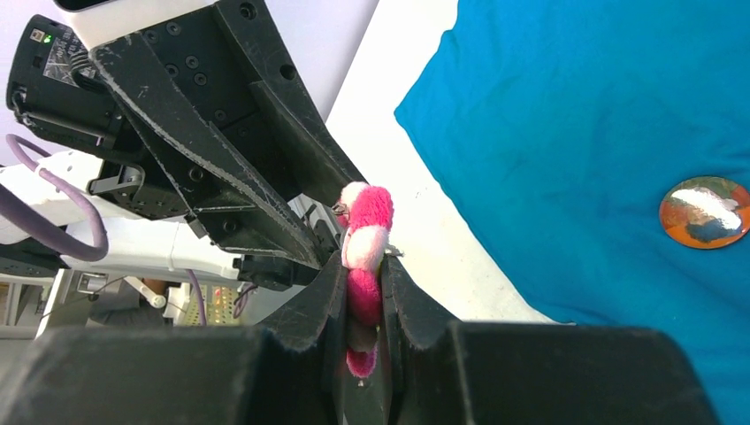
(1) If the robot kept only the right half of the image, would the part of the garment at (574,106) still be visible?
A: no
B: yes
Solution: B
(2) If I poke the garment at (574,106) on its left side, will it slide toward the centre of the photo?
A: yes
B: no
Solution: B
